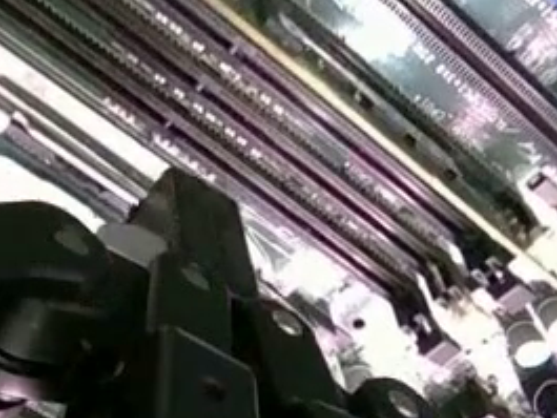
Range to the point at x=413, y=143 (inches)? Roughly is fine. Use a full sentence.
The z-distance from the camera to the point at x=413, y=143 is 7 inches.
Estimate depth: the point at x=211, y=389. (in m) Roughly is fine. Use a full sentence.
The point at x=211, y=389 sits 0.09 metres from the camera.
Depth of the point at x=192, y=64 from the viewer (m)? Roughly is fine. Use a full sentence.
From the viewpoint of this photo, the point at x=192, y=64 is 0.17 metres away.
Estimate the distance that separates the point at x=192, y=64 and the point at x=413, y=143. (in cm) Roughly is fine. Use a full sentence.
The straight-line distance between the point at x=192, y=64 and the point at x=413, y=143 is 5 centimetres.
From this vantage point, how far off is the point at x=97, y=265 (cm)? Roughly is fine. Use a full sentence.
The depth of the point at x=97, y=265 is 11 centimetres.
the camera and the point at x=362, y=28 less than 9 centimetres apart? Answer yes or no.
no
